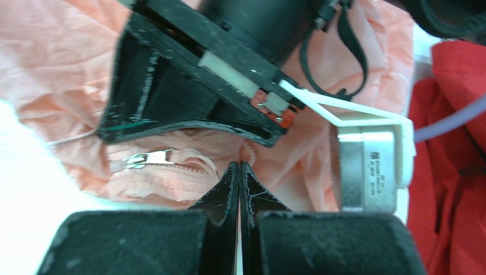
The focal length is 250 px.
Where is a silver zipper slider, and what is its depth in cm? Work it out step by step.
Location: (154, 157)
Edges: (125, 162), (167, 156)
Apparent size = sqrt((167 - 125)^2 + (162 - 156)^2) = 42 px
Actual size ≈ 2.7 cm
Depth = focal length * actual size / apparent size = 250 * 2.7 / 42 = 16.1 cm
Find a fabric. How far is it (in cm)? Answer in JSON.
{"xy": [447, 186], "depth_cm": 28.4}
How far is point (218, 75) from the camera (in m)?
0.105
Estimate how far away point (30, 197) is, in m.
0.155
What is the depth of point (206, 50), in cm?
10.4
